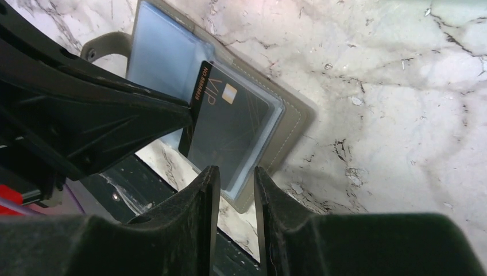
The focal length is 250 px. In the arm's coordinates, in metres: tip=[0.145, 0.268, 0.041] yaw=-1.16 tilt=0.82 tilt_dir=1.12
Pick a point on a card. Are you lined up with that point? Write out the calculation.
Card: at (230, 129)
Where the gripper would land if it went straight down: (259, 157)
Error right in the image: about -0.022 m
Error up in the image: about 0.018 m
Image right, in the arm's axes = (cos(yaw), sin(yaw)) = (cos(-1.16), sin(-1.16)) = (0.399, -0.917)
Image up, in the arm's axes = (-sin(yaw), cos(yaw)) = (0.917, 0.399)
Move = error right * image right + error up * image up = -0.022 * (0.399, -0.917) + 0.018 * (0.917, 0.399) = (0.008, 0.027) m
Goal = tip + move = (0.145, 0.268) + (0.008, 0.027) = (0.153, 0.295) m
Distance to move = sqrt(0.008^2 + 0.027^2) = 0.028 m
Lined up (within 0.02 m)? 0.028 >= 0.02, so no
